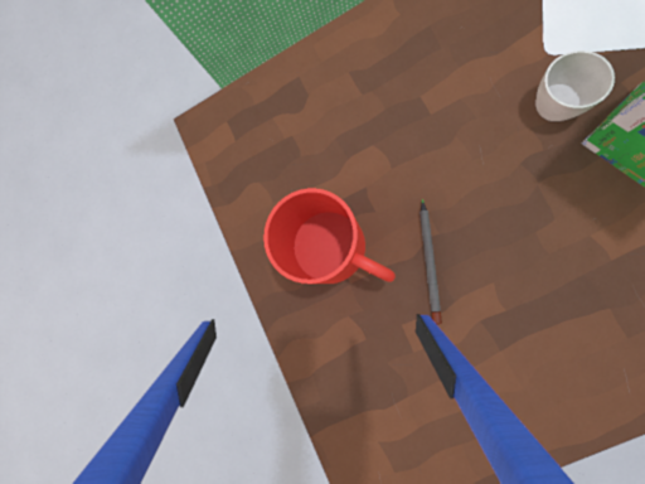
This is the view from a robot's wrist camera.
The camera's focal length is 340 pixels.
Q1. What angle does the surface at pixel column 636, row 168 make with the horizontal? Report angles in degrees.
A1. 90 deg

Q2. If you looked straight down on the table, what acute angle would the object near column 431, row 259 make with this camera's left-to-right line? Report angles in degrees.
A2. 86 deg

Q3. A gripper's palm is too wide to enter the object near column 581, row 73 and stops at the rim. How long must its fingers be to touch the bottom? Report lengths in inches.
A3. 1.4 inches

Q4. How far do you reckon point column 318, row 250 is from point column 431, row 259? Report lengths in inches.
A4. 4.5 inches

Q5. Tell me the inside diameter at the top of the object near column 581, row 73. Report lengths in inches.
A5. 1.9 inches

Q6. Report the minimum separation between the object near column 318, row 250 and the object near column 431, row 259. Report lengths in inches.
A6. 1.6 inches

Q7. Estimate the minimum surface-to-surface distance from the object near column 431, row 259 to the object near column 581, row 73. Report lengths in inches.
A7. 5.2 inches

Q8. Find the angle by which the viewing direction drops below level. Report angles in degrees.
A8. 76 deg

